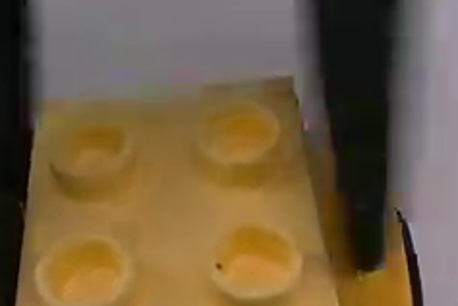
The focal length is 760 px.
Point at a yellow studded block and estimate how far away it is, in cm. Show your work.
Position in the image: (176, 301)
Edge pixels: (20, 276), (325, 253)
Span in pixels = √((325 - 20)² + (276 - 253)²) = 306 px
Actual span ≈ 3.2 cm
Depth = focal length · actual span / span in pixels = 760 · 3.2 / 306 = 7.9 cm
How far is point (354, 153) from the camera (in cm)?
7.8
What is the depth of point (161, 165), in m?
0.088
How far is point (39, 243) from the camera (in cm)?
8.2
